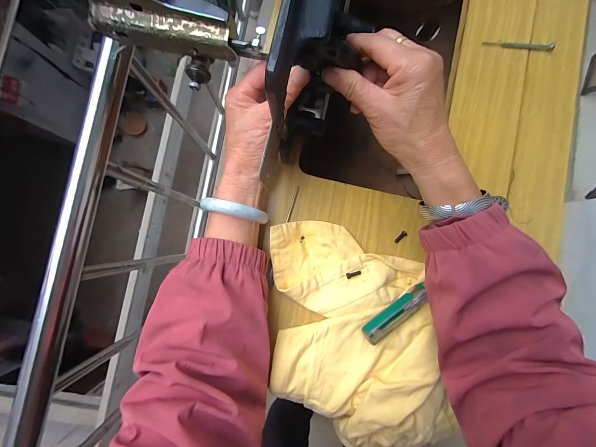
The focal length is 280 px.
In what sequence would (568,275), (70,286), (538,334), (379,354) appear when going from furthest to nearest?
(568,275) > (70,286) > (379,354) > (538,334)

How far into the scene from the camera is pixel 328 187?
355 mm

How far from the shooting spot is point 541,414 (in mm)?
211

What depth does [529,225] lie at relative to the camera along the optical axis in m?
0.366

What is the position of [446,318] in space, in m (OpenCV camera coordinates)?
(0.137, 0.088, 0.263)

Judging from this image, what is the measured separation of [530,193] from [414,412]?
1.014 feet

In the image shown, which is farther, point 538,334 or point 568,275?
point 568,275

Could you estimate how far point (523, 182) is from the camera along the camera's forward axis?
0.369m

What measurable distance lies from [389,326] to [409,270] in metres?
0.070

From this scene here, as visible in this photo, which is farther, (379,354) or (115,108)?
(115,108)

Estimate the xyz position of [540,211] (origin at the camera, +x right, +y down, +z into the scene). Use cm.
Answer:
(32.0, -1.6, 37.0)

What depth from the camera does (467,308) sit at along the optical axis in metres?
0.251

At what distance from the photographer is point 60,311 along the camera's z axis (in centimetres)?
35.4

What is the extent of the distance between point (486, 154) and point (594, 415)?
0.285 m

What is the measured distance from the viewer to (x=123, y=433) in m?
0.227

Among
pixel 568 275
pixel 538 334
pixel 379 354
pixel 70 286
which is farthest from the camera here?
pixel 568 275

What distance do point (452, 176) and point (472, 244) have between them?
61mm

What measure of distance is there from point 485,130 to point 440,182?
0.198 m

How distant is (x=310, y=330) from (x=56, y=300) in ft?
1.014

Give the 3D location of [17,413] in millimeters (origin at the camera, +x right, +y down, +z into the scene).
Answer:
(-325, 220, 337)

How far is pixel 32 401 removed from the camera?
13.56 inches

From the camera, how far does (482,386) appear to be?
257 mm

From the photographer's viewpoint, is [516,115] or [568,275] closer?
[516,115]
